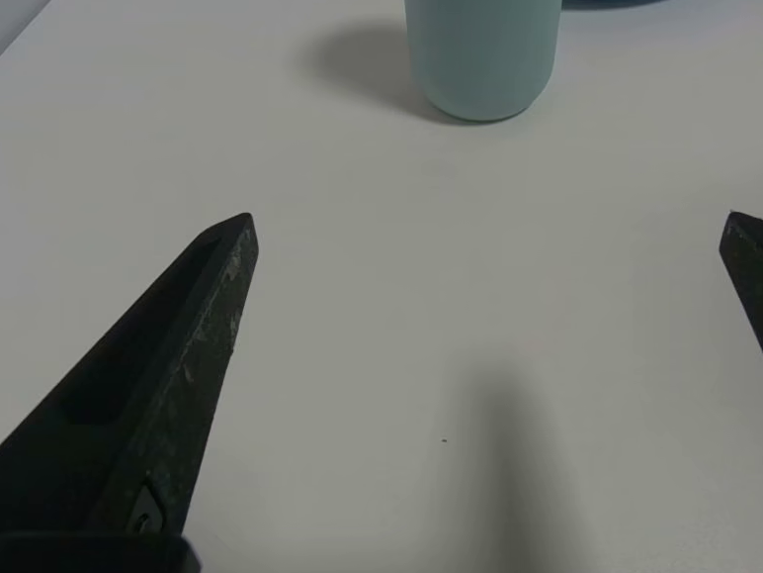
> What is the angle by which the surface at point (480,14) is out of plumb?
4°
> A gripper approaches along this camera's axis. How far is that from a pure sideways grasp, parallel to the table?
49°
